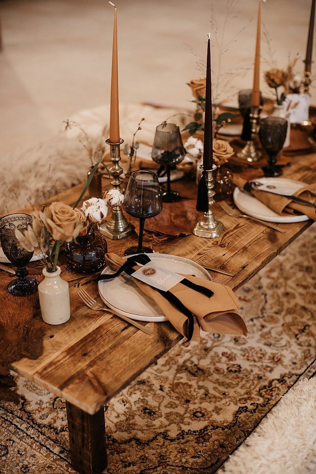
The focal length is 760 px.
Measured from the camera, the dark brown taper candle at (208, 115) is one hundred sixty-six centimetres away.
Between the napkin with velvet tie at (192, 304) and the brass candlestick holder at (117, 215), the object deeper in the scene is the brass candlestick holder.
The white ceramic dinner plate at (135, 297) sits one hundred fifty-five centimetres from the camera.
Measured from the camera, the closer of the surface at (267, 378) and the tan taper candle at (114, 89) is the tan taper candle at (114, 89).
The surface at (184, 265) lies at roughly one hundred sixty-five centimetres from the camera.
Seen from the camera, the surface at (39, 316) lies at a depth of one hundred fifty-one centimetres.
